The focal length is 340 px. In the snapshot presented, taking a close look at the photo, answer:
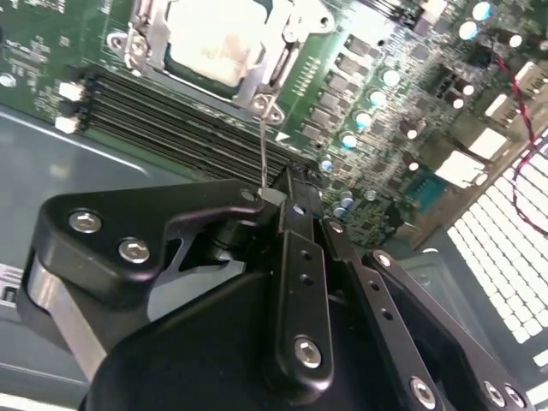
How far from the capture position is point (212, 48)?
0.17 meters

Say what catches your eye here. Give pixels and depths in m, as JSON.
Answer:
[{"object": "cpu", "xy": [215, 44], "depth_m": 0.171}]

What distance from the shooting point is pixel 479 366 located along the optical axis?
8.3cm

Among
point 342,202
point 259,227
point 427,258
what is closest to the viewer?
point 259,227

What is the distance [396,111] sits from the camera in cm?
19.8

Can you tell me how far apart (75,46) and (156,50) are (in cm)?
4.6

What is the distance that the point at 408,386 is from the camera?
64mm

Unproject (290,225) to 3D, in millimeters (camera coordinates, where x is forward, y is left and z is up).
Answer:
(108, -6, -7)

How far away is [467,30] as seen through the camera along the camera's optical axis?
0.17 metres

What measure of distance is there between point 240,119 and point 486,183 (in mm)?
143

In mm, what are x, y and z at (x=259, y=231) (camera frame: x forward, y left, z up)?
(111, 4, -9)

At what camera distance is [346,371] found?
70 mm

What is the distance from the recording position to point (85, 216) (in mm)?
71

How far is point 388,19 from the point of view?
0.17 meters

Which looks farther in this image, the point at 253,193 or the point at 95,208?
the point at 253,193

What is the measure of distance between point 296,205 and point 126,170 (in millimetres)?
131

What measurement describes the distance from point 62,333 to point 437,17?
187 millimetres

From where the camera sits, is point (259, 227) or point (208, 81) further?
point (208, 81)
